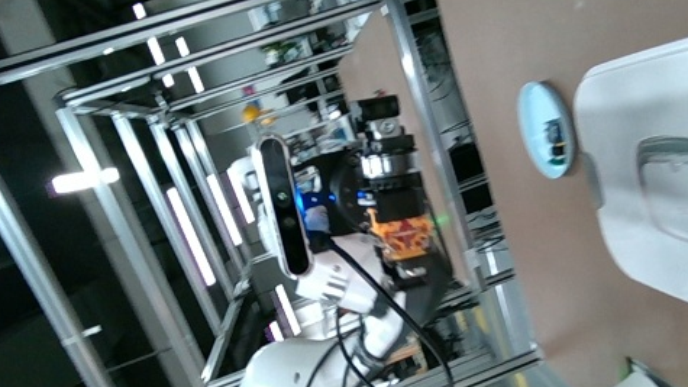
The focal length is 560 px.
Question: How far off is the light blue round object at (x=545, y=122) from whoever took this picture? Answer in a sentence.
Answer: The camera sees the light blue round object at (x=545, y=122) at a depth of 1031 mm.

